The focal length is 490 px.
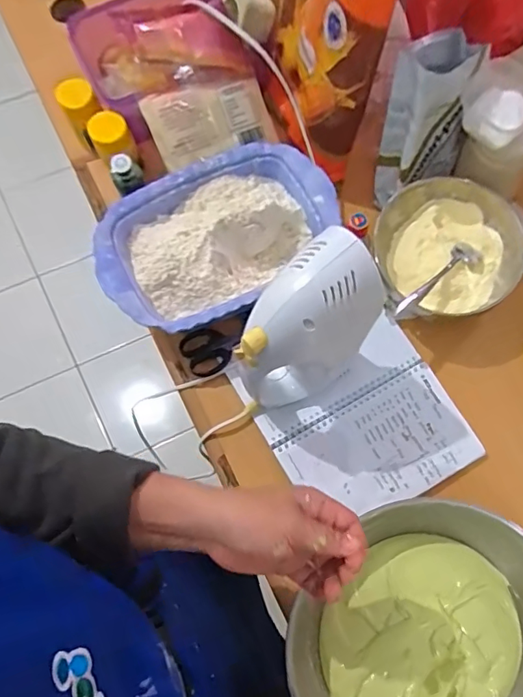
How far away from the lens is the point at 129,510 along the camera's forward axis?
34.2 cm

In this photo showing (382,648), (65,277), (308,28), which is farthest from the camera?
(65,277)

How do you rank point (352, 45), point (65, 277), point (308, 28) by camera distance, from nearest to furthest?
point (352, 45) < point (308, 28) < point (65, 277)

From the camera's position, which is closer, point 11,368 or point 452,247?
point 452,247

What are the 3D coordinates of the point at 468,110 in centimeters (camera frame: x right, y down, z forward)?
(23.1, -25.0, 58.1)

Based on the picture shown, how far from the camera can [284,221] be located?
645mm

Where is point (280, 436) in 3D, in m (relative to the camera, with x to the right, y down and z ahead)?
(0.024, 0.105, 0.561)

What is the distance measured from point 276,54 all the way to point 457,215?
1.004ft

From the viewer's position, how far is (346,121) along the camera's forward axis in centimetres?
62.7

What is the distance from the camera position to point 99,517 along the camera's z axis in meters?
0.34

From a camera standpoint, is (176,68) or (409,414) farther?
(176,68)

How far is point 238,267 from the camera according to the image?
633 millimetres

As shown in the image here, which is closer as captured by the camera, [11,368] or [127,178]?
[127,178]

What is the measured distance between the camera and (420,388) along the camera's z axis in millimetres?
569

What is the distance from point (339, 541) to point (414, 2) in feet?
2.31

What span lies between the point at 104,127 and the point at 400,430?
49.1 cm

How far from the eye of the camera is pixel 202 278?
1.977 feet

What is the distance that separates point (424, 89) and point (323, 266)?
24.2 cm

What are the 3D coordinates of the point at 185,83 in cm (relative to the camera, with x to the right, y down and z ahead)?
(-7.6, -28.4, 65.4)

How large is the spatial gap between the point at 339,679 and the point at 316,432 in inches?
10.35

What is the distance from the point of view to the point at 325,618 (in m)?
0.44

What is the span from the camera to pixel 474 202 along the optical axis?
606mm

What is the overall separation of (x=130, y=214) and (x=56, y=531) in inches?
15.74
